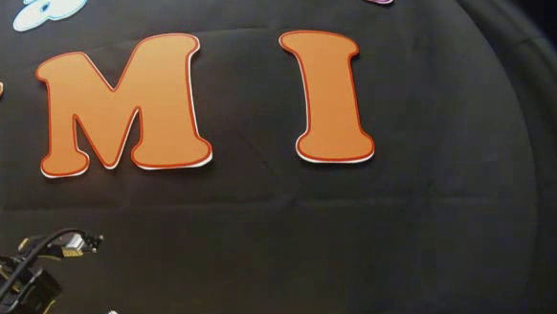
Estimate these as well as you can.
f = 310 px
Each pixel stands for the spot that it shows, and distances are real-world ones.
Pixel column 7, row 9 to pixel column 356, row 74, how far? -> 88.1 cm
Give the depth of pixel column 43, row 201 relative to the camera. -> 47.1 cm
What is the depth value of pixel column 62, row 174? -> 47.9 cm
